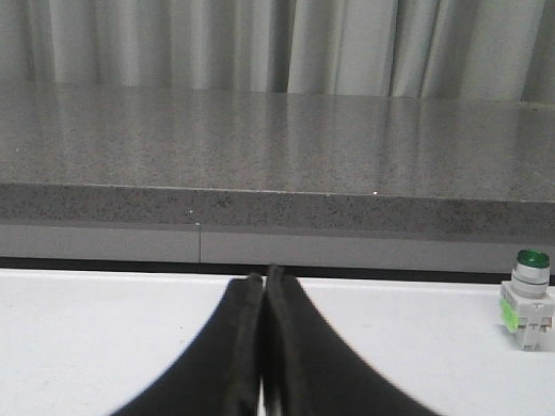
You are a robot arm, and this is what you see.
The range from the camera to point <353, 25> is 105.4 cm.
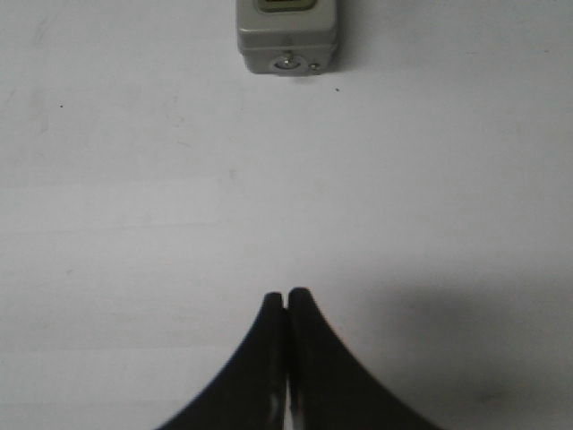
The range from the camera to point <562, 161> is 28.0 cm.
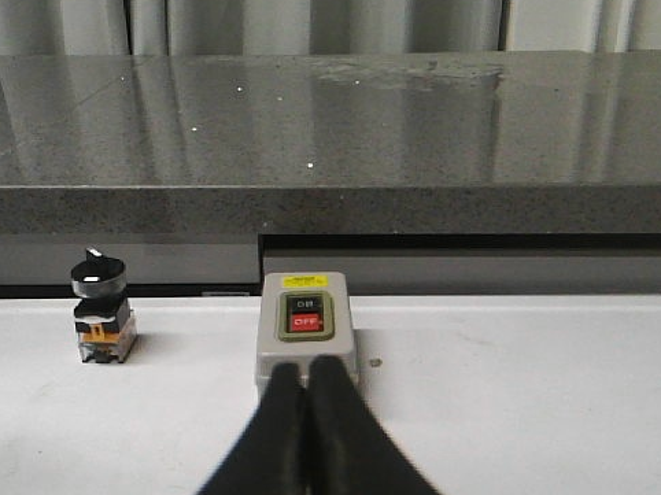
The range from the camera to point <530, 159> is 56.4 cm.
